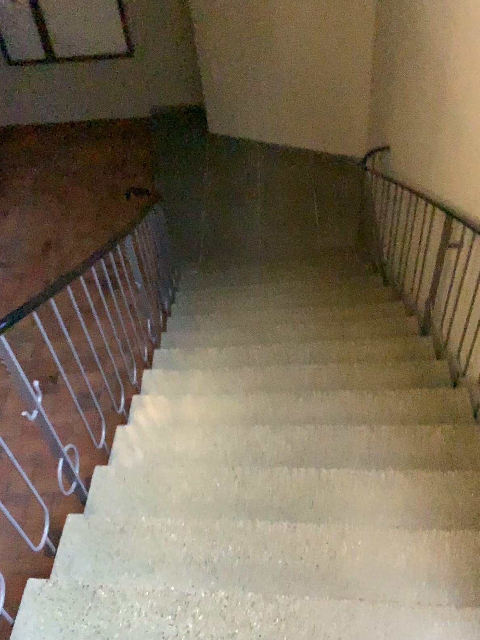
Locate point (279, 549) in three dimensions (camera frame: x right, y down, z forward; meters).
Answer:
(0.13, 0.74, 2.06)

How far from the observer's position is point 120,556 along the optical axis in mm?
2091

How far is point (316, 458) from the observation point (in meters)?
2.58

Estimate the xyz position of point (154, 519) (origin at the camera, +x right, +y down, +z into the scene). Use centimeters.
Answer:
(-30, 70, 226)

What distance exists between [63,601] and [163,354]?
201 centimetres

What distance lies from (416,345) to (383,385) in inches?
21.4

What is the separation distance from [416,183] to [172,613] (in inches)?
130

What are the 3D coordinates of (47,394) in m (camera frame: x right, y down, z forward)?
(-0.64, 0.25, 2.16)

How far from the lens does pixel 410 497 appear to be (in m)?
2.29

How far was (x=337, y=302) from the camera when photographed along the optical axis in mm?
4391

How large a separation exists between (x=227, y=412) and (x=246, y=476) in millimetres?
570

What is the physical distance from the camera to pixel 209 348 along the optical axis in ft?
12.6

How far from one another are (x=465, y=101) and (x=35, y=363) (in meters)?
2.35

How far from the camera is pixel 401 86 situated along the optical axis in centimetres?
466

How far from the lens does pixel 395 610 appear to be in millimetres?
1770

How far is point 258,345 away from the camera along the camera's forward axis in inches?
150

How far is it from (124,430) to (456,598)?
5.25 feet

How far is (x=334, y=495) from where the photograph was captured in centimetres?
233
